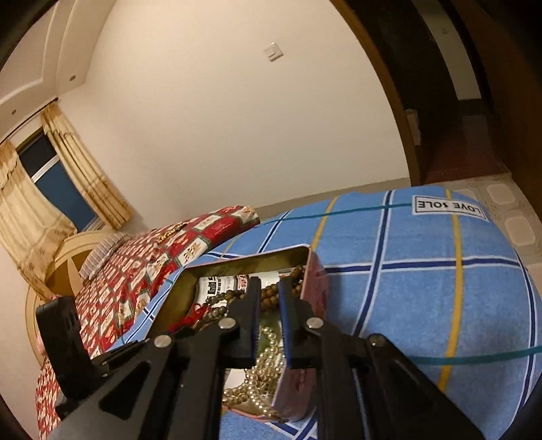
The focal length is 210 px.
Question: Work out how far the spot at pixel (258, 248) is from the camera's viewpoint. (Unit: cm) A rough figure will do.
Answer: About 29 centimetres.

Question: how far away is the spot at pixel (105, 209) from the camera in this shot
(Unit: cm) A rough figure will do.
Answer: About 168 centimetres.

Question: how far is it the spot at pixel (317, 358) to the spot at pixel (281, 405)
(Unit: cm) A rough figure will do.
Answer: About 7 centimetres.

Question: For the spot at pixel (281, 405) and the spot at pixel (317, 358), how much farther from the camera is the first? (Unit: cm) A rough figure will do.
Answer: About 3 centimetres.

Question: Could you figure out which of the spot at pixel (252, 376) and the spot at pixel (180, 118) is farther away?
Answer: The spot at pixel (180, 118).

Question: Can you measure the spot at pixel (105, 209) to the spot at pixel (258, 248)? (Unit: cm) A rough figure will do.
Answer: About 216 centimetres.

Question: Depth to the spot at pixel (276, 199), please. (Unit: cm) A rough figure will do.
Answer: About 156 centimetres.

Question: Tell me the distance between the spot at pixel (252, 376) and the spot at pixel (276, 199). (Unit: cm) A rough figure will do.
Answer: About 146 centimetres.

